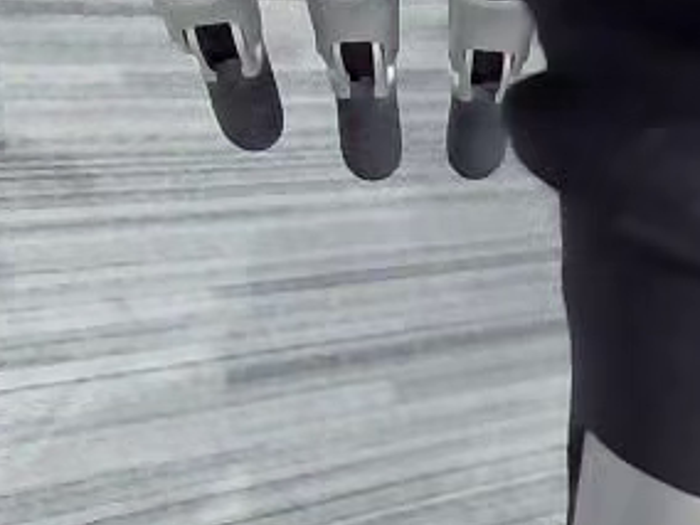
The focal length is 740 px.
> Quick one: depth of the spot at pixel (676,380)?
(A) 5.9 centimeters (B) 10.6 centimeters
(A) 5.9 centimeters
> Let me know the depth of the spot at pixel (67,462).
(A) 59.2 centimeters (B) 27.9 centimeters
(A) 59.2 centimeters
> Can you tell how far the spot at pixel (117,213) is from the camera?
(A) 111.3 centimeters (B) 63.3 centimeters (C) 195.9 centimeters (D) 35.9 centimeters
(B) 63.3 centimeters
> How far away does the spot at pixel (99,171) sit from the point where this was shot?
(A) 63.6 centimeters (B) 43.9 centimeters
(A) 63.6 centimeters
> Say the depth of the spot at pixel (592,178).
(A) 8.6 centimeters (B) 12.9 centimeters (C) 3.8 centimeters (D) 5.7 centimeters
(D) 5.7 centimeters
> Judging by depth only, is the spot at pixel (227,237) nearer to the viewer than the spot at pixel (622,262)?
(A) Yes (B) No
(B) No
